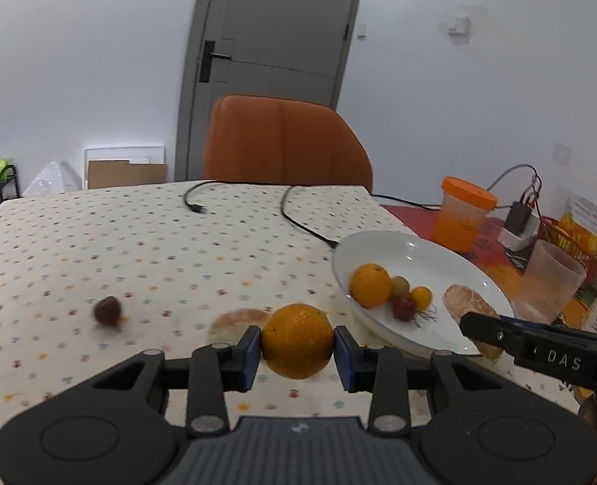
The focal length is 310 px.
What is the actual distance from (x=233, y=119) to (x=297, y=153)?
0.201 m

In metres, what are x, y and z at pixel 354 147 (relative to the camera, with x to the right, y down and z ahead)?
(0.144, -0.246, 0.774)

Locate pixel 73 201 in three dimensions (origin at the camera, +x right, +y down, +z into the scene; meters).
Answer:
(-0.344, -0.068, 0.384)

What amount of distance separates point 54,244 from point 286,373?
326 mm

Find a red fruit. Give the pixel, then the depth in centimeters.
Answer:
[404, 306], 27.2 centimeters

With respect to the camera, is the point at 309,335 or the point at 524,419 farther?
the point at 309,335

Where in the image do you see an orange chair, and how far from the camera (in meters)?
[286, 143], 0.715 meters

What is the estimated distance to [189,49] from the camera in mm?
1267

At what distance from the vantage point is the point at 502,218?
0.791 metres

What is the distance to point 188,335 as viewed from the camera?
8.78 inches

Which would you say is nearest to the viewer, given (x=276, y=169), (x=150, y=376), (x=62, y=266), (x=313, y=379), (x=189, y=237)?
(x=150, y=376)

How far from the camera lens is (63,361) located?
0.167 metres

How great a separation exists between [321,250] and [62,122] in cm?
162.7

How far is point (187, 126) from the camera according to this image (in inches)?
57.83

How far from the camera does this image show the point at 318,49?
4.887 ft

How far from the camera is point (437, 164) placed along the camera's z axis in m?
1.045

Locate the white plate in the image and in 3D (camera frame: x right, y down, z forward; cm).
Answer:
(428, 248), at (16.2, 0.6, 36.5)

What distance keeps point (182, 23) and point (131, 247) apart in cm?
147.2

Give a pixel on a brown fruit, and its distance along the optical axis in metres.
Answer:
(107, 310), 0.203 metres

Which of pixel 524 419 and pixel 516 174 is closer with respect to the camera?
pixel 524 419

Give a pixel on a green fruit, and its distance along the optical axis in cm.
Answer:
(399, 284), 28.9 cm

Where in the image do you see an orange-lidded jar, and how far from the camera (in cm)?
(461, 214), 44.3 cm

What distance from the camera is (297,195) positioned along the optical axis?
0.538 m
